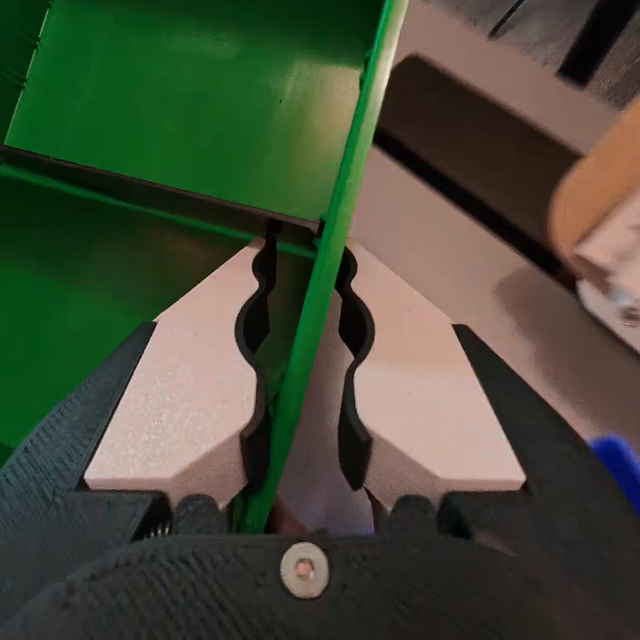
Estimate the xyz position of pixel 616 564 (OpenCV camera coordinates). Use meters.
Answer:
(0.038, 0.030, 0.059)

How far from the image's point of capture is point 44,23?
0.195 meters

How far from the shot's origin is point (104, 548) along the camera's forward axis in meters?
0.057

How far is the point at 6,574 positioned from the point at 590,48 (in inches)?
30.69

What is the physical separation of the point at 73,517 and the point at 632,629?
0.071m

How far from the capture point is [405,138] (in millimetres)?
397

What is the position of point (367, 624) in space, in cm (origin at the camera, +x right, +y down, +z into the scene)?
(0.5, 3.2, 4.9)

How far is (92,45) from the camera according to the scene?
19.2 centimetres

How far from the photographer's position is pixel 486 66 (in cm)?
40.9

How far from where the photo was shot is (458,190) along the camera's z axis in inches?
15.18

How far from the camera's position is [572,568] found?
59 millimetres

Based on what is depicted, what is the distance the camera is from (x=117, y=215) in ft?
0.636

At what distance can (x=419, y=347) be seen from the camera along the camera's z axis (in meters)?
0.089

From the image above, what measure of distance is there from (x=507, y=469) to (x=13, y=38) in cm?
26.6

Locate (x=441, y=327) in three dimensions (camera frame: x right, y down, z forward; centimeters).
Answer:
(2.6, 0.0, 9.4)

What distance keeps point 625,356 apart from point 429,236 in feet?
0.569
